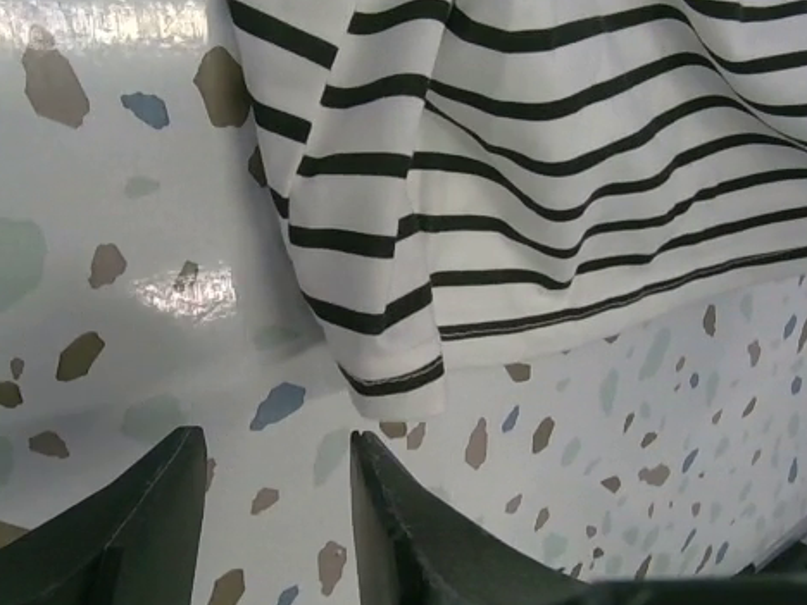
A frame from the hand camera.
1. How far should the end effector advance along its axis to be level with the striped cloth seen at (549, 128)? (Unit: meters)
Approx. 0.125 m.
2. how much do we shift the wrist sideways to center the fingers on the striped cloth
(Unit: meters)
Maybe 0.091 m to the right.
